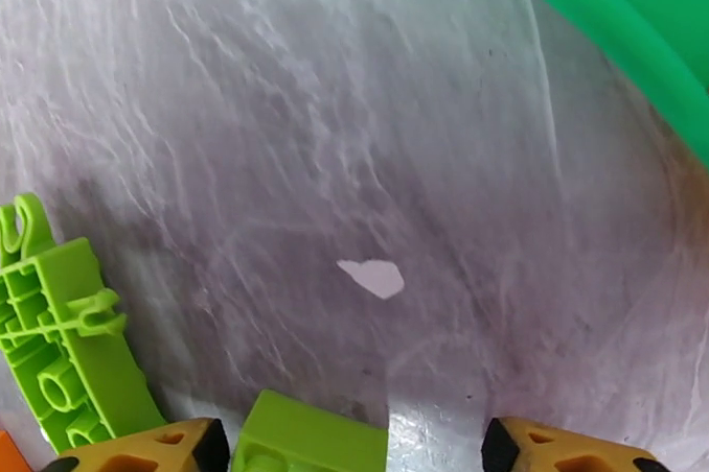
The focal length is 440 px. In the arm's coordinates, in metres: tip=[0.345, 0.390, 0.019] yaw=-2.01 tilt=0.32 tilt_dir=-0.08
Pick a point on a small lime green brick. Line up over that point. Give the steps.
Small lime green brick: pixel (310, 468)
Spot straight below the gripper: (360, 442)
Offset right in the picture ≈ -0.009 m
Offset up in the picture ≈ 0.002 m
Picture right, in the arm's axes = (cos(yaw), sin(yaw)) = (cos(-2.01), sin(-2.01)) = (-0.425, -0.905)
Picture up, in the arm's axes = (-sin(yaw), cos(yaw)) = (0.905, -0.425)
Move = offset right × picture right + offset up × picture up = -0.009 × (-0.425, -0.905) + 0.002 × (0.905, -0.425) = (0.006, 0.007) m
Target = tip + move = (0.345, 0.390) + (0.006, 0.007) = (0.351, 0.397) m
Length of the move = √(0.006² + 0.007²) = 0.009 m
Already lined up (within 0.02 m)? 0.009 < 0.02, so yes
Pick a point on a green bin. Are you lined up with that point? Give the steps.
Green bin: pixel (633, 18)
Spot straight below the gripper: (360, 442)
Offset right in the picture ≈ 0.039 m
Offset up in the picture ≈ 0.082 m
Picture right, in the arm's axes = (cos(yaw), sin(yaw)) = (cos(-2.01), sin(-2.01)) = (-0.425, -0.905)
Picture up, in the arm's axes = (-sin(yaw), cos(yaw)) = (0.905, -0.425)
Move = offset right × picture right + offset up × picture up = 0.039 × (-0.425, -0.905) + 0.082 × (0.905, -0.425) = (0.058, -0.070) m
Target = tip + move = (0.345, 0.390) + (0.058, -0.070) = (0.403, 0.320) m
Length of the move = √(0.058² + (-0.070)²) = 0.091 m
Lined up (within 0.02 m)? 0.091 ≥ 0.02, so no
